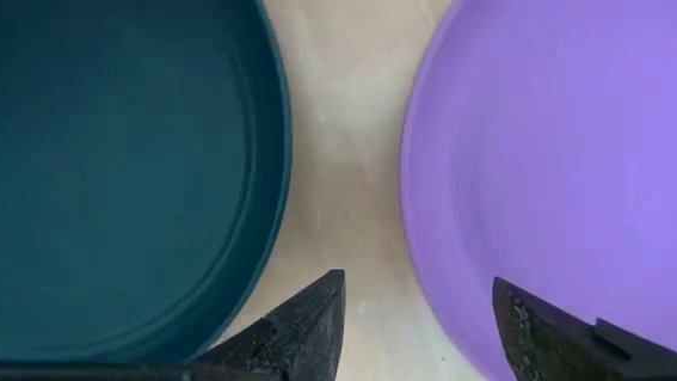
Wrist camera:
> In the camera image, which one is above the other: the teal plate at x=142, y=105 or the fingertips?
the teal plate at x=142, y=105
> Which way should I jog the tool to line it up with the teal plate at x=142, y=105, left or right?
left
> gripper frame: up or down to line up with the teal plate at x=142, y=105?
up
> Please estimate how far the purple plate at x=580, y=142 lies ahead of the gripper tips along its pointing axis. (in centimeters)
approx. 4.9 centimeters
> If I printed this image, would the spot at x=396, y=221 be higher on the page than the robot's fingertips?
yes
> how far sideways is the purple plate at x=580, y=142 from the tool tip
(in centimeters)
right 6.6 centimeters
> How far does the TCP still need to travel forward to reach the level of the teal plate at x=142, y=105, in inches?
approx. 1.8 inches
